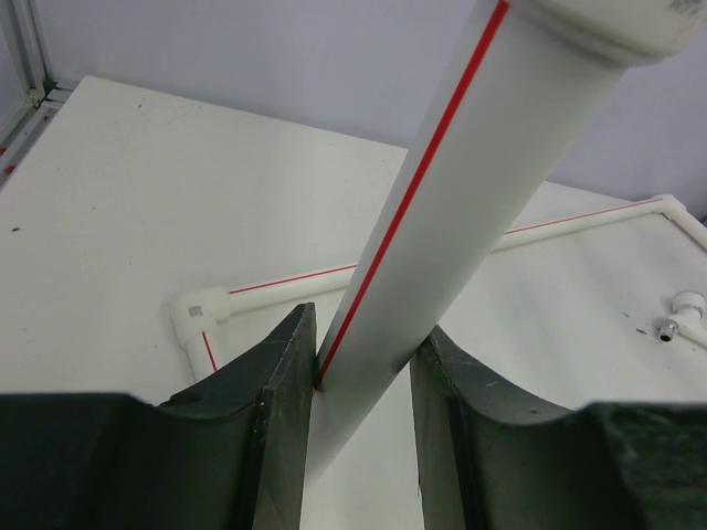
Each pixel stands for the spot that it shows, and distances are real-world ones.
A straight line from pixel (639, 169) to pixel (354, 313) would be 873 millimeters long.
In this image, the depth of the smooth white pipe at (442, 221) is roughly 82 millimeters.
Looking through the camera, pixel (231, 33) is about 559 millimeters away.
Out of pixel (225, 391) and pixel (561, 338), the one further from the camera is pixel (561, 338).
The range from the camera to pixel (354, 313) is 109 millimeters.
